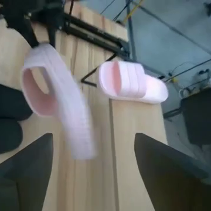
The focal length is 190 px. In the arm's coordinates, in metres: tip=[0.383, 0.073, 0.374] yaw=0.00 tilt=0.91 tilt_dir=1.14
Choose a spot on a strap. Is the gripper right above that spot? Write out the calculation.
Strap: at (35, 52)
Where the gripper would land: (1, 179)
Offset right in the image ≈ -0.011 m (measured in the arm's xy plane; from this camera angle, the point appears right of the landing spot)
Offset up in the image ≈ 0.171 m
Image right, in the arm's axes = (cos(yaw), sin(yaw)) = (cos(0.00), sin(0.00)) = (1.000, 0.000)
Image up, in the arm's axes = (-sin(yaw), cos(yaw)) = (0.000, 1.000)
Move = offset right × image right + offset up × image up = -0.011 × (1.000, 0.000) + 0.171 × (0.000, 1.000) = (-0.011, 0.171) m
Target = tip + move = (0.383, 0.073) + (-0.011, 0.171) = (0.372, 0.244) m
Length of the move = √((-0.011)² + 0.171²) = 0.171 m
Lined up (within 0.02 m)? 0.171 ≥ 0.02, so no
